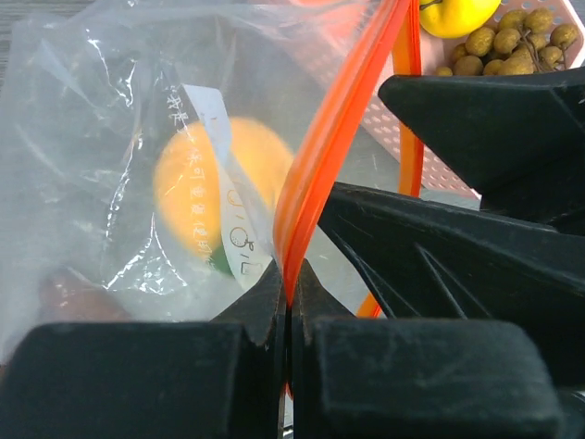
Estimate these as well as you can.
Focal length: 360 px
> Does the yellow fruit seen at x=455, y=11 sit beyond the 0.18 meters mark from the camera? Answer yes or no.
Yes
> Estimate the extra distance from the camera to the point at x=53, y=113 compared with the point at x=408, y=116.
0.103 meters more distance.
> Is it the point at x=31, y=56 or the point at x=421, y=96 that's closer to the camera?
The point at x=421, y=96 is closer to the camera.
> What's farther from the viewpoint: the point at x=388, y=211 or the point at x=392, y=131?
Farther: the point at x=392, y=131
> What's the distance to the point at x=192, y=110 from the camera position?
Roughly 0.311 meters from the viewpoint.
